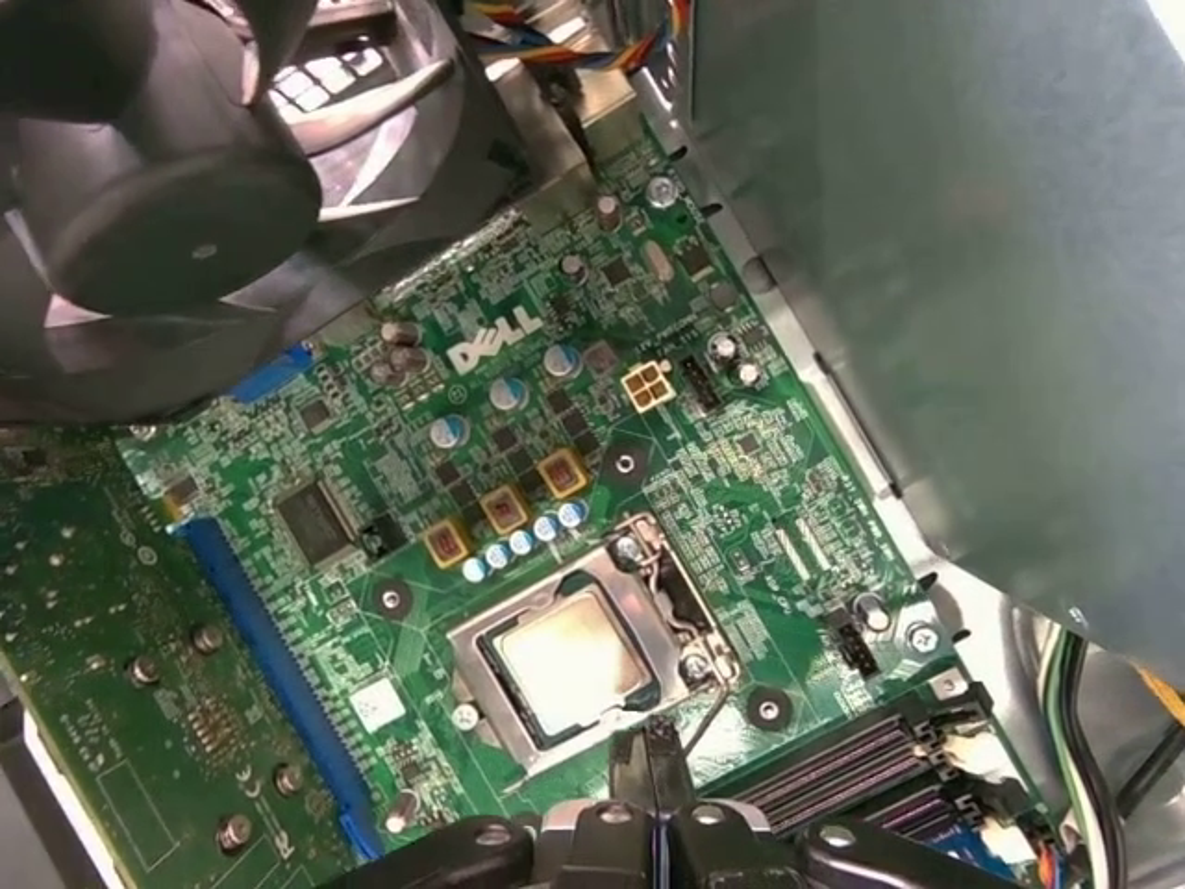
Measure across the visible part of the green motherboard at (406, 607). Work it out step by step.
Real size: about 18.0 cm
Opposite edges: (74, 779), (809, 400)
Size in pixels = sqrt((809 - 74)^2 + (779 - 400)^2) = 827 px
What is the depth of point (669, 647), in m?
0.191
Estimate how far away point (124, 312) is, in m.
0.106
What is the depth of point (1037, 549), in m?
0.120
